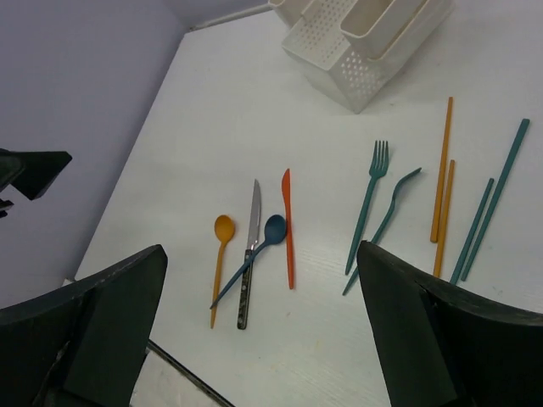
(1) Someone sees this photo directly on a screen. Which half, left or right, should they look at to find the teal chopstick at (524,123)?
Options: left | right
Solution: right
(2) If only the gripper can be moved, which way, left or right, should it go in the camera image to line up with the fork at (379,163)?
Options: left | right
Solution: right
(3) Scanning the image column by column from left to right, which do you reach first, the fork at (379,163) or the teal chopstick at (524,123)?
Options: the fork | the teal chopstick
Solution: the fork
